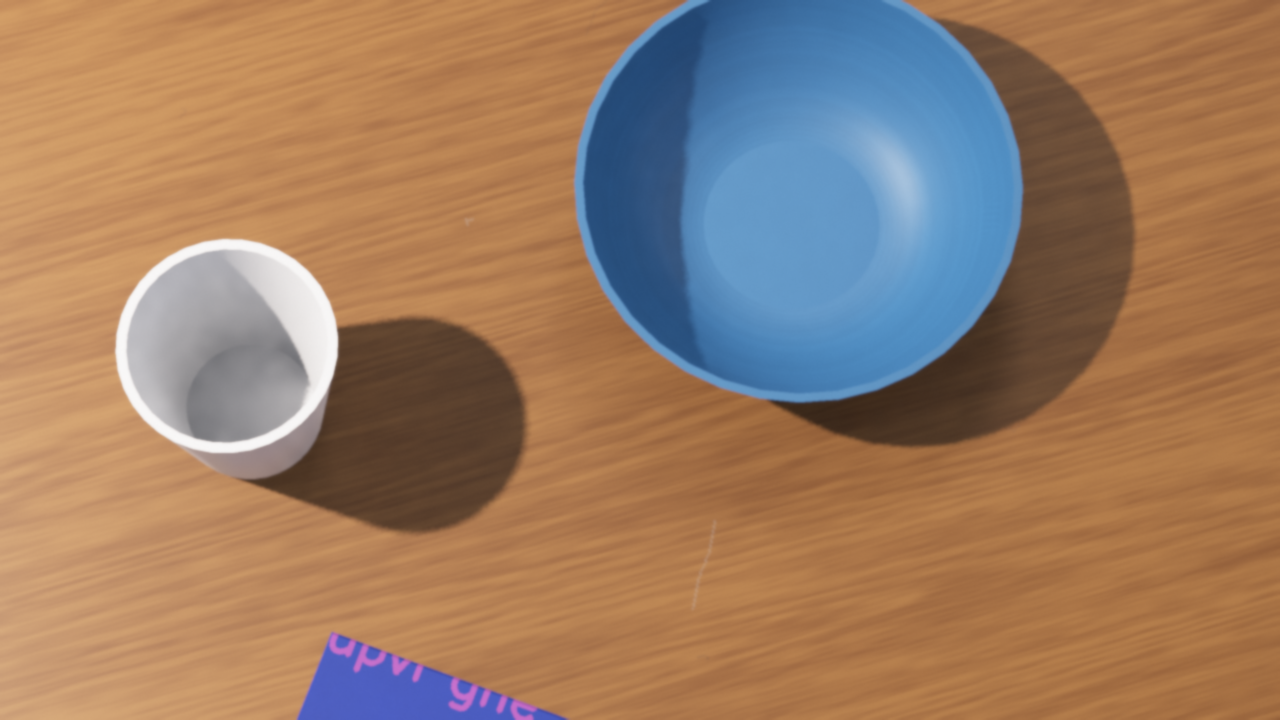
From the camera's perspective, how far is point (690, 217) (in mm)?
1281

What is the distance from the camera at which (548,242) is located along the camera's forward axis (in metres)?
1.28

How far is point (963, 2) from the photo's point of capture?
1309mm

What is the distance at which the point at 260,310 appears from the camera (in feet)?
4.06

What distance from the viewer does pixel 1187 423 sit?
1.27 meters

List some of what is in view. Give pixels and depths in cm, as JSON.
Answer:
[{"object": "cup", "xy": [230, 355], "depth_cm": 126.6}]

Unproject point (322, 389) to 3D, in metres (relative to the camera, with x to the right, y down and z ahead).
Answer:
(-0.105, 0.010, 1.179)

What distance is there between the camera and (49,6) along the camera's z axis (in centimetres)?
130.5

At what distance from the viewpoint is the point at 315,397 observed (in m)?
1.18

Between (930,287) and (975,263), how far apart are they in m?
0.02

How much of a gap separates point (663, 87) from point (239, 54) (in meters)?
0.16

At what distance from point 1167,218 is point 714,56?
0.17 metres

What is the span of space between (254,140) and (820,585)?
10.31 inches

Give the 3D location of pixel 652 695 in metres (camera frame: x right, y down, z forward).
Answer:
(0.004, 0.117, 1.240)

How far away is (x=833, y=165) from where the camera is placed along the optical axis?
1.29 metres
